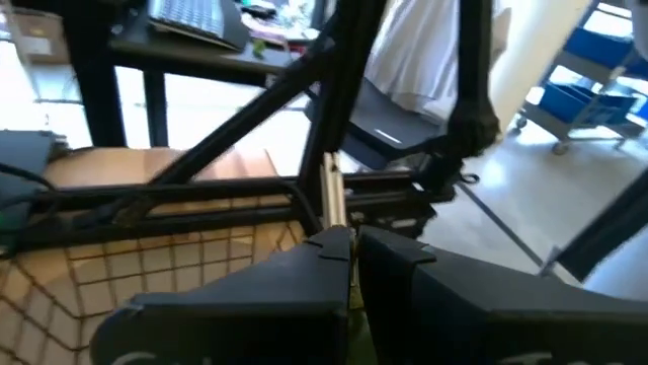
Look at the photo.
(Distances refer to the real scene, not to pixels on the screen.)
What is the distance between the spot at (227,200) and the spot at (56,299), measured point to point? ~8.0 inches
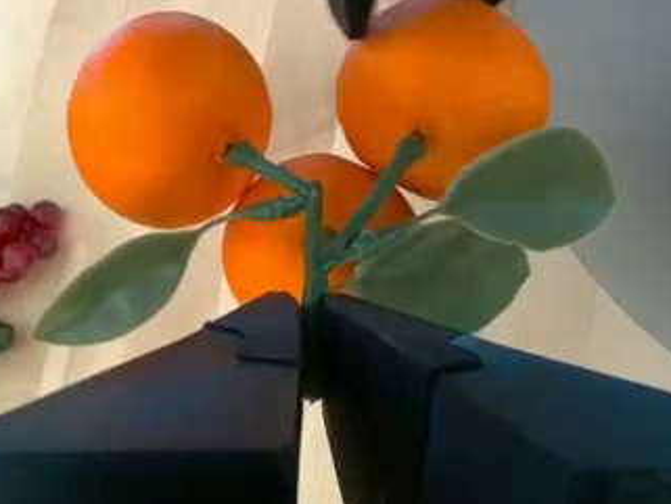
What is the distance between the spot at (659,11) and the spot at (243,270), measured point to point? ~12.0 inches
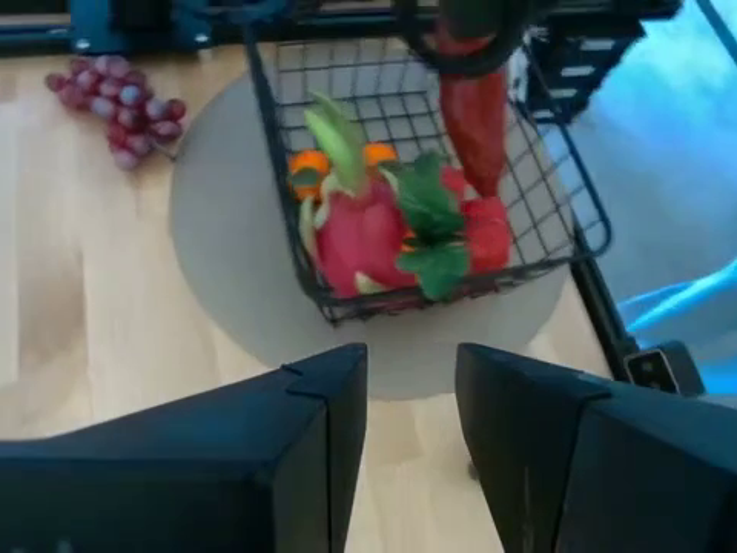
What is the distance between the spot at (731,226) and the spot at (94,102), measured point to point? ~72.1 inches
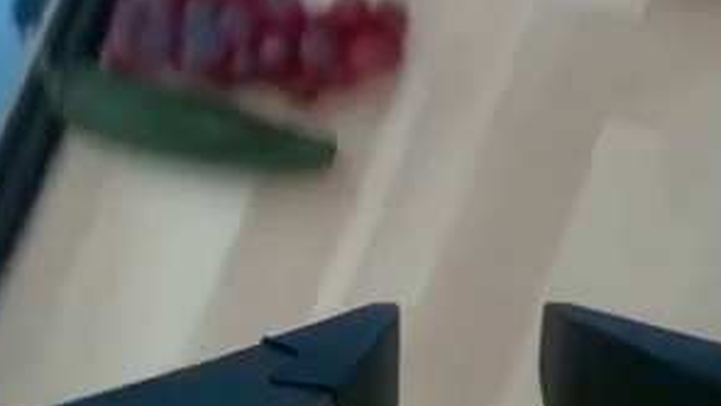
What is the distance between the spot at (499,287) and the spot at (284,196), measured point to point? ~4.3 inches
